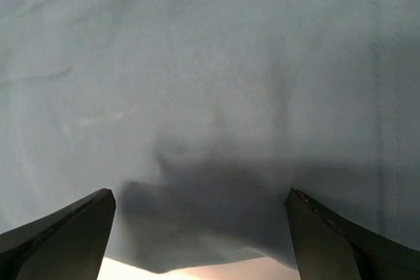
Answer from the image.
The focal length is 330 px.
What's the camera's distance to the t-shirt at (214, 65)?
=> About 14 centimetres
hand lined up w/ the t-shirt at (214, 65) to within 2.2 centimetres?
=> Nope
